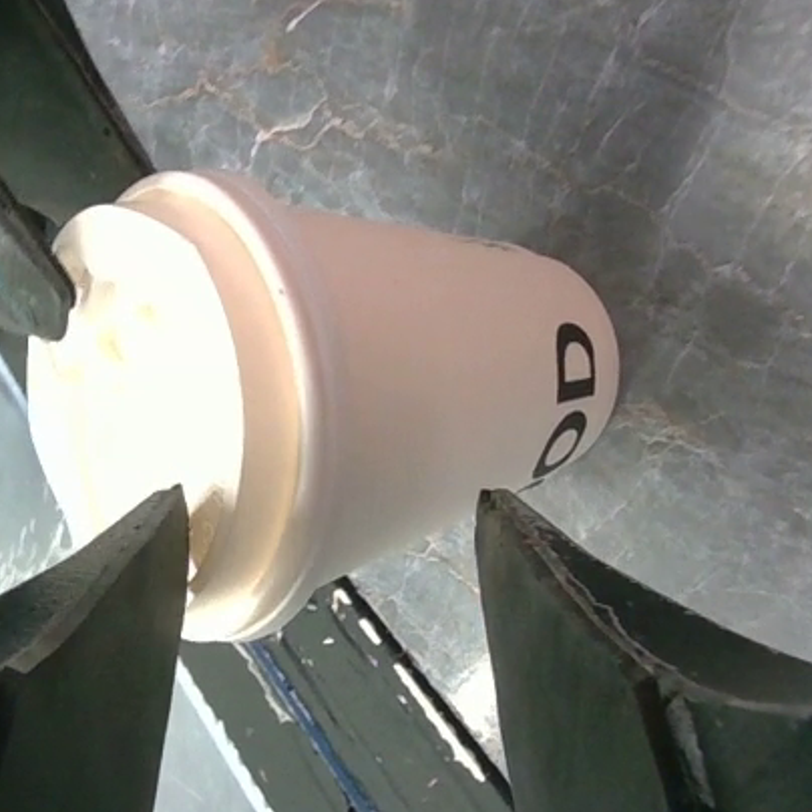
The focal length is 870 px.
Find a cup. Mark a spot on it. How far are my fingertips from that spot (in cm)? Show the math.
Where the fingertips would meet: at (332, 507), depth ≈ 15.0 cm
Cup: at (342, 370), depth ≈ 14.2 cm
Ahead = object depth - fingertip depth = 14.2 - 15.0 = -0.8 cm
Right of the fingertips ≈ 0.2 cm
Down from the fingertips ≈ -2.3 cm
Straight-line distance = √(ahead² + right² + down²) = √((-0.8)² + 0.2² + (-2.3)²) = 2.4 cm
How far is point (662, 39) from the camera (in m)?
0.201
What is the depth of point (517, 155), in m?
0.235
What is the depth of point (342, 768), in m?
0.323
